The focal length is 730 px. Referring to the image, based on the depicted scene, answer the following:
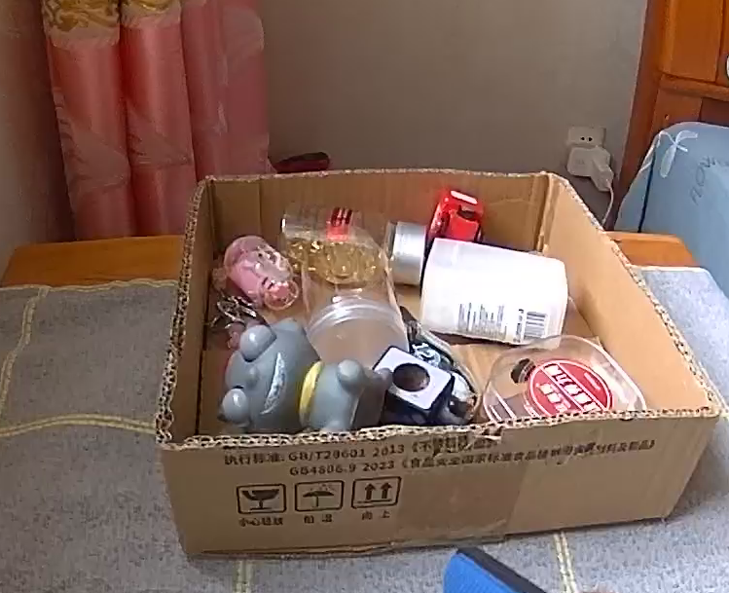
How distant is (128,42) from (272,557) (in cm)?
44.8

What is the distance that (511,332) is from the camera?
1.338ft

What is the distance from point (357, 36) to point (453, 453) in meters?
1.101

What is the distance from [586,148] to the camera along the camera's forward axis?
4.627 ft

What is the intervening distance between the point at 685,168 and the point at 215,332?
0.960 metres

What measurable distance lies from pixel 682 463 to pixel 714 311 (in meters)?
0.239

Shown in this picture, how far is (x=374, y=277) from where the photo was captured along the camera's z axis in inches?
18.08

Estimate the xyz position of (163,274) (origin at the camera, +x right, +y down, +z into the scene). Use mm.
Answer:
(-140, -17, 495)

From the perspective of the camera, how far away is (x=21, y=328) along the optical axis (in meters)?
0.432

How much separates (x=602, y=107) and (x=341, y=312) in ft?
3.938

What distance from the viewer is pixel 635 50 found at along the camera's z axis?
1.321 m

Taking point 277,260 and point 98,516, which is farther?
point 277,260

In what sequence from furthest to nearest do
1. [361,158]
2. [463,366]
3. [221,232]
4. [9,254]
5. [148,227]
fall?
[361,158]
[148,227]
[9,254]
[221,232]
[463,366]

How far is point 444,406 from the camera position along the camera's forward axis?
0.323 meters

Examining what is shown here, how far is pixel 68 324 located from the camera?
1.437ft

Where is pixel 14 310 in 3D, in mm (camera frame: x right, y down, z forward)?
(-234, 6, 448)

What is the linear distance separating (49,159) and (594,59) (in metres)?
1.067

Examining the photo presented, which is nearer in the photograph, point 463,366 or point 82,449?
point 82,449

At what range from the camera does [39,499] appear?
32.1 centimetres

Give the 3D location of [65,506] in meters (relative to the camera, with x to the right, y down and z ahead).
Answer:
(-0.143, 0.101, 0.319)

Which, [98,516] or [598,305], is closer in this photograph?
[98,516]

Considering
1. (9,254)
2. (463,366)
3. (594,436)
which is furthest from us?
(9,254)

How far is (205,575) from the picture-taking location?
0.988 feet
